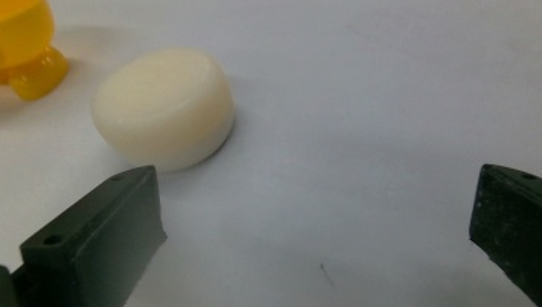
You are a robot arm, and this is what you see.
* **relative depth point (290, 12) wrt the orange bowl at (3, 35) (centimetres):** 5.2
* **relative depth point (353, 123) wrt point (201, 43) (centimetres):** -7.9
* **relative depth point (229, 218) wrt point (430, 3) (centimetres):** -8.2
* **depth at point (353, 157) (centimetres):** 15.4
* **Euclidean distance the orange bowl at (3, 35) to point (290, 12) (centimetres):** 18.3
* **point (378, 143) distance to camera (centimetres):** 15.6
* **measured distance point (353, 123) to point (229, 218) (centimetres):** 7.7
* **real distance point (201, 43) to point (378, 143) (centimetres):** 15.6
